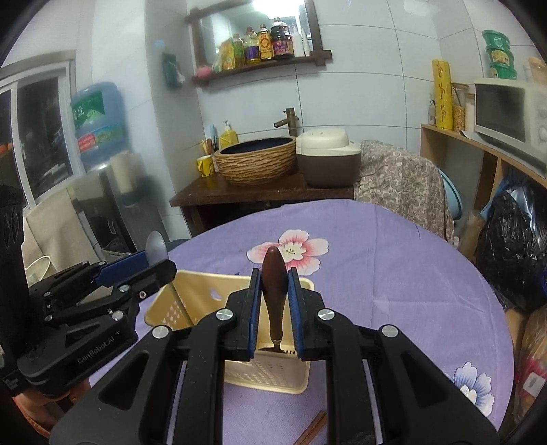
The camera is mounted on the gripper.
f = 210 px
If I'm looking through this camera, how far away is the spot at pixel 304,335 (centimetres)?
6.8 cm

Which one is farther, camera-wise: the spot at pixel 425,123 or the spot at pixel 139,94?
the spot at pixel 425,123

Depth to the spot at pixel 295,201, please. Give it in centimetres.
78.0 cm

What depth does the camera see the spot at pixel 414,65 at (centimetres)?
70.8 cm

